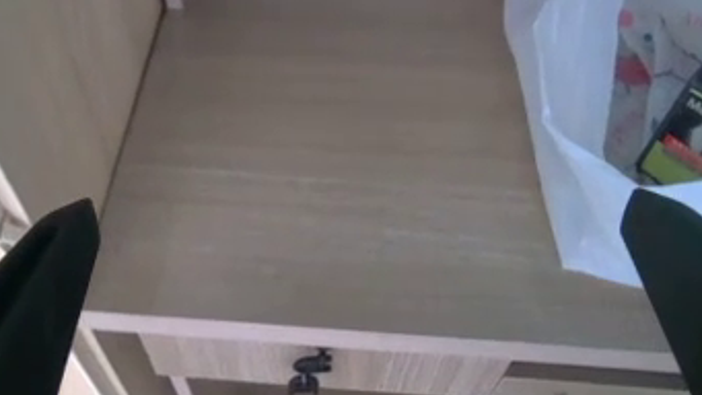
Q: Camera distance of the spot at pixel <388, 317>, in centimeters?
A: 45.7
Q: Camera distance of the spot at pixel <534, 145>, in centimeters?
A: 52.3
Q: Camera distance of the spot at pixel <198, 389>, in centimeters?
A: 68.6
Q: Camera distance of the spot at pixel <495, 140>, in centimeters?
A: 56.4
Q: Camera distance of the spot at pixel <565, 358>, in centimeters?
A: 46.4
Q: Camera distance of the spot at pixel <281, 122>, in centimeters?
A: 56.0
